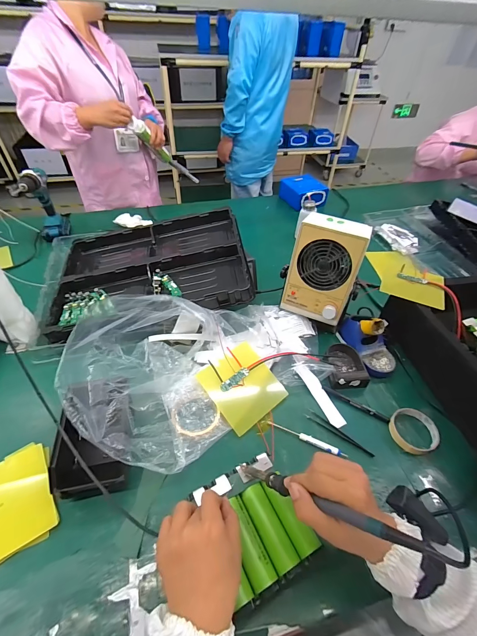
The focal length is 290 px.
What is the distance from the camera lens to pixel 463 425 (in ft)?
1.769

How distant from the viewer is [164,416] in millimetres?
504

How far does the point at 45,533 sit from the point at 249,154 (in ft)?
5.263

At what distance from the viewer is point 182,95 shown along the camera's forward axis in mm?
2162

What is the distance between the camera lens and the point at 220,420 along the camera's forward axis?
21.03 inches

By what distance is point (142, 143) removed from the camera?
1.119 metres

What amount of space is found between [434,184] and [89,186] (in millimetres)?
1532

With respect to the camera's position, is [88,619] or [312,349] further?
[312,349]

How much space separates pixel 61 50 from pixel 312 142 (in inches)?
55.37

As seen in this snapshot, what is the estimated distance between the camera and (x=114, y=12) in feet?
5.871

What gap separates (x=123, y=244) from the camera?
2.734 ft

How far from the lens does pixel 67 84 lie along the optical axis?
912 millimetres

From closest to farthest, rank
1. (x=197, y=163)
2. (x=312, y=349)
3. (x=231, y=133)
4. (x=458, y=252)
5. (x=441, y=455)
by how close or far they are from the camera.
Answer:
(x=441, y=455)
(x=312, y=349)
(x=458, y=252)
(x=231, y=133)
(x=197, y=163)

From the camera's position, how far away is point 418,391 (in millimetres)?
614

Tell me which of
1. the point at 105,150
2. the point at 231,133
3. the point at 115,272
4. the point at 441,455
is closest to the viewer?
the point at 441,455

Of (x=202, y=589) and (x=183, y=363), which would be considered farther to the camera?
(x=183, y=363)

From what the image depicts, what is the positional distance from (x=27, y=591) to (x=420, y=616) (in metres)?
0.481

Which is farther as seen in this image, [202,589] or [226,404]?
[226,404]

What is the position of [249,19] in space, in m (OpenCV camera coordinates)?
(0.042, -1.146, 1.123)

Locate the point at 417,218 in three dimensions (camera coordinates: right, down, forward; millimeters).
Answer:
(657, -367, 1075)

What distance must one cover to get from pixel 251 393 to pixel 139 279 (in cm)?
40.3

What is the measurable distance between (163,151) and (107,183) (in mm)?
253

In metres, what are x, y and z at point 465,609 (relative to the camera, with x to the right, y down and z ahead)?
(0.240, 0.308, 0.309)
